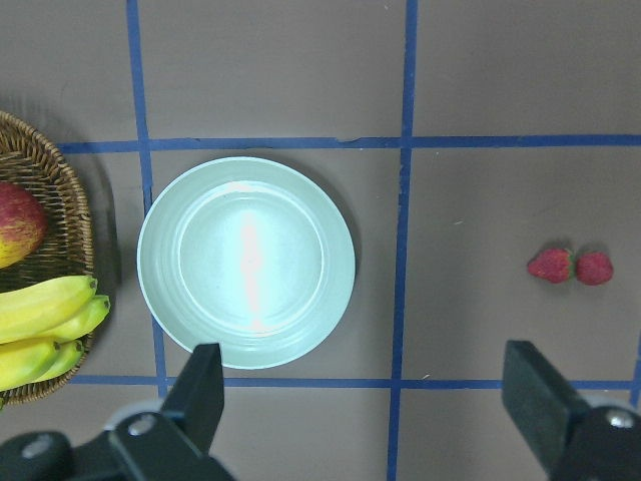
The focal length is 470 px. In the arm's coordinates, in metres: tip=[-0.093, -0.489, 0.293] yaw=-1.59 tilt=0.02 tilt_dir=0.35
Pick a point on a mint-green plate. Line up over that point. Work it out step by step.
Mint-green plate: pixel (245, 250)
Spot straight below the gripper: (349, 223)
Error right in the image: about -0.098 m
Error up in the image: about -0.023 m
Image right, in the arm's axes = (cos(yaw), sin(yaw)) = (cos(-1.59), sin(-1.59)) = (-0.019, -1.000)
Image up, in the arm's axes = (-sin(yaw), cos(yaw)) = (1.000, -0.019)
Move = error right * image right + error up * image up = -0.098 * (-0.019, -1.000) + (-0.023) * (1.000, -0.019) = (-0.021, 0.098) m
Target = tip + move = (-0.093, -0.489) + (-0.021, 0.098) = (-0.114, -0.391) m
Length of the move = sqrt((-0.021)^2 + 0.098^2) = 0.100 m
Already lined up (within 0.02 m)? 0.100 >= 0.02, so no
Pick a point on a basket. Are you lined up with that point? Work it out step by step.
Basket: pixel (32, 162)
Spot straight below the gripper: (349, 223)
Error right in the image: about -0.291 m
Error up in the image: about 0.062 m
Image right, in the arm's axes = (cos(yaw), sin(yaw)) = (cos(-1.59), sin(-1.59)) = (-0.019, -1.000)
Image up, in the arm's axes = (-sin(yaw), cos(yaw)) = (1.000, -0.019)
Move = error right * image right + error up * image up = -0.291 * (-0.019, -1.000) + 0.062 * (1.000, -0.019) = (0.068, 0.290) m
Target = tip + move = (-0.093, -0.489) + (0.068, 0.290) = (-0.025, -0.199) m
Length of the move = sqrt(0.068^2 + 0.290^2) = 0.298 m
Lined up (within 0.02 m)? 0.298 >= 0.02, so no
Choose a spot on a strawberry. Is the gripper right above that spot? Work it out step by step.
Strawberry: pixel (553, 265)
Spot straight below the gripper: (349, 223)
Error right in the image: about 0.181 m
Error up in the image: about -0.036 m
Image right, in the arm's axes = (cos(yaw), sin(yaw)) = (cos(-1.59), sin(-1.59)) = (-0.019, -1.000)
Image up, in the arm's axes = (-sin(yaw), cos(yaw)) = (1.000, -0.019)
Move = error right * image right + error up * image up = 0.181 * (-0.019, -1.000) + (-0.036) * (1.000, -0.019) = (-0.039, -0.180) m
Target = tip + move = (-0.093, -0.489) + (-0.039, -0.180) = (-0.132, -0.669) m
Length of the move = sqrt((-0.039)^2 + (-0.180)^2) = 0.184 m
Lined up (within 0.02 m)? 0.184 >= 0.02, so no
